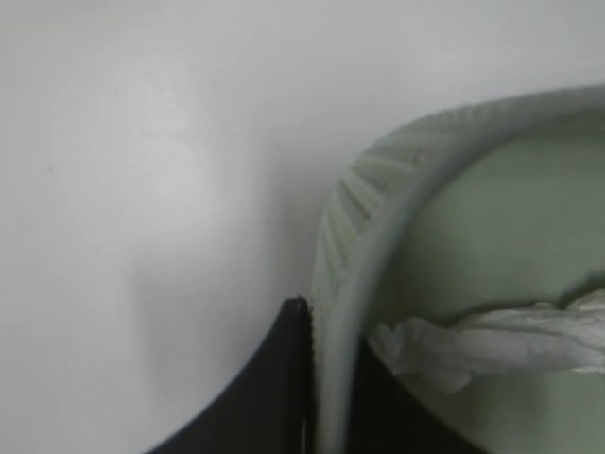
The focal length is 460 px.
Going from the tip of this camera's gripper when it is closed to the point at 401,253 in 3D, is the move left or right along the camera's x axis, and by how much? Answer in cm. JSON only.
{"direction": "right", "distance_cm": 3.1}

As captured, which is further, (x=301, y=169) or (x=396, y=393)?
(x=301, y=169)

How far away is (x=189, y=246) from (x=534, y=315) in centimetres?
13.1

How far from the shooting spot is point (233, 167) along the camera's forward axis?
18.2cm

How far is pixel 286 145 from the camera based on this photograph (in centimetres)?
18.2

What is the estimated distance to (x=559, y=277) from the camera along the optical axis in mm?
170

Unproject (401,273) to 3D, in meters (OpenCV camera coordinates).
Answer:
(0.034, 0.021, 0.163)

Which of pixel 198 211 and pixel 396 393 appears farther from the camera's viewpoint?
pixel 198 211

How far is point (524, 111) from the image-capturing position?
169 mm

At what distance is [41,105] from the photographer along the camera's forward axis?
0.573ft

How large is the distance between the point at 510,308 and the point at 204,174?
0.12m

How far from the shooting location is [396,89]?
0.18 m

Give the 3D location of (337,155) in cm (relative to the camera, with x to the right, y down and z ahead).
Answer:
(1.3, -2.3, 18.3)

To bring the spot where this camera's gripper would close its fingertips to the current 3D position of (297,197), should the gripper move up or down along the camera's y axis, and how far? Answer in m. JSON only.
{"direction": "up", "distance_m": 0.039}

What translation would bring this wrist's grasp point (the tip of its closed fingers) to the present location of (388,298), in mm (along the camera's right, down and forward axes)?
(27, -3, 44)

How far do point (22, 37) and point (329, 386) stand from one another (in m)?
0.17

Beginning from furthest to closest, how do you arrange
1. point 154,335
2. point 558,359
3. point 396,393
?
point 154,335 → point 558,359 → point 396,393

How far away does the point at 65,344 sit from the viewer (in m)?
0.18

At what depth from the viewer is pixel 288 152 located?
0.598 ft

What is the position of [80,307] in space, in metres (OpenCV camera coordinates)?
(-0.088, 0.037, 0.184)

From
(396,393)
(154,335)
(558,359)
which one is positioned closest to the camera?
(396,393)

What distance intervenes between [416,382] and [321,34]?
13.3cm

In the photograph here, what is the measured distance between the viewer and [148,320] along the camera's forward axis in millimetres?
186

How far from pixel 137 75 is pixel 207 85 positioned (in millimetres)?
26

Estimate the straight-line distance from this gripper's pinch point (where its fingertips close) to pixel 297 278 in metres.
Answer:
0.07

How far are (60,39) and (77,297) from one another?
0.10 m
